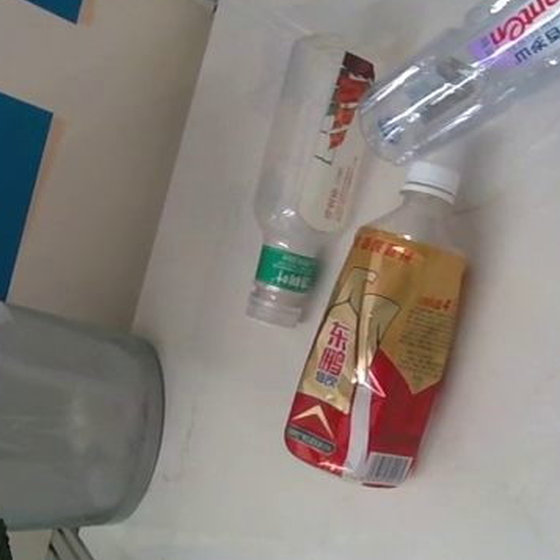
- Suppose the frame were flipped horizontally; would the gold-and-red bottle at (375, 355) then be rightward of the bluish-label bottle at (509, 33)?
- Yes.
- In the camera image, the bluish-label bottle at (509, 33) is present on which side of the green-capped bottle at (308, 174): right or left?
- Right.
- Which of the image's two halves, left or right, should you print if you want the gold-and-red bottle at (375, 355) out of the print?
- Left.
